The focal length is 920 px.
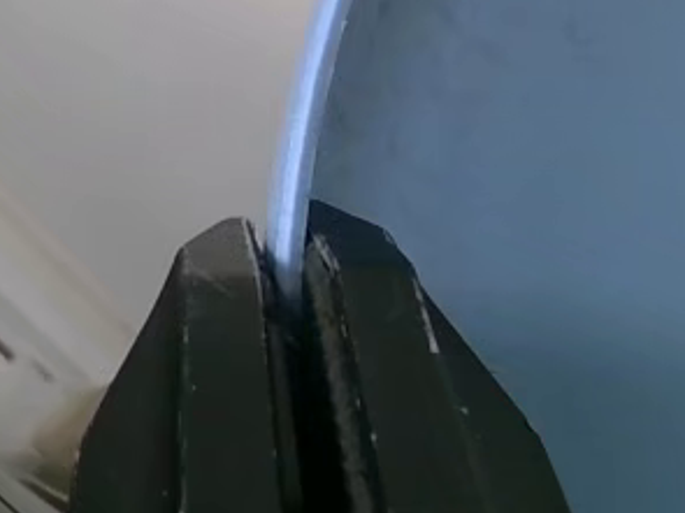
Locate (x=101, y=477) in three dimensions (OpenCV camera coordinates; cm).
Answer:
(-1.7, 1.5, 6.3)

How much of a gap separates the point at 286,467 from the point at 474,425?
0.01m

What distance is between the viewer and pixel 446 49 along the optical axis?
0.12 m

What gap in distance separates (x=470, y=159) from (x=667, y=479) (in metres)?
0.06

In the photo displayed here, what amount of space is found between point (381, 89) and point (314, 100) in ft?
0.10

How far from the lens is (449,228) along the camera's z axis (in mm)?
121

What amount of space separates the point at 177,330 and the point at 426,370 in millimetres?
19

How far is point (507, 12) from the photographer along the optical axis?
125 mm

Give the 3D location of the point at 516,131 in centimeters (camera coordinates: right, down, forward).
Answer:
(2.3, -1.7, 12.7)

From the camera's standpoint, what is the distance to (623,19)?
5.48 inches

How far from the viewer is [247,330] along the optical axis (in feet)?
0.24

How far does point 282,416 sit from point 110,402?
13mm

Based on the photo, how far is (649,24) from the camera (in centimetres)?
14.3

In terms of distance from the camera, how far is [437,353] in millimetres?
73

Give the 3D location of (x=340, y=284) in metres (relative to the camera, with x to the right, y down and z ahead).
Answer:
(0.000, 0.002, 0.077)

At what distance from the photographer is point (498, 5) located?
12.4 centimetres

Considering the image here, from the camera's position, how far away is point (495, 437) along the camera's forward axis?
0.228 ft

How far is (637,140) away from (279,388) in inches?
3.44
